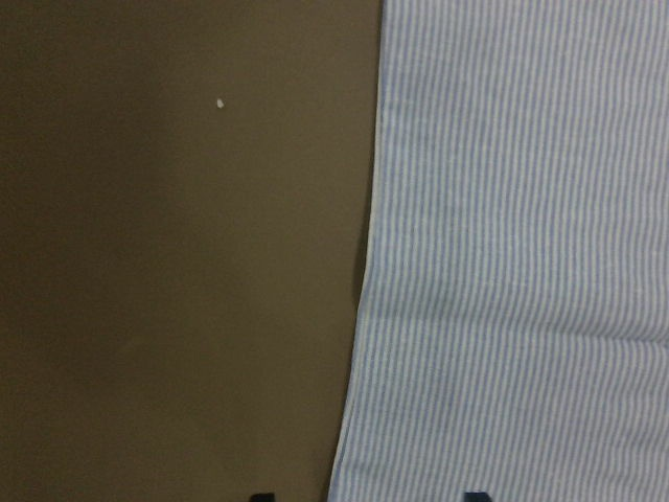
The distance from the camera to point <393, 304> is sixteen centimetres.
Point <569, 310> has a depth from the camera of sixteen centimetres.
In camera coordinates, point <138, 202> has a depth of sixteen centimetres.
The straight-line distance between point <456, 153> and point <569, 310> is six centimetres.
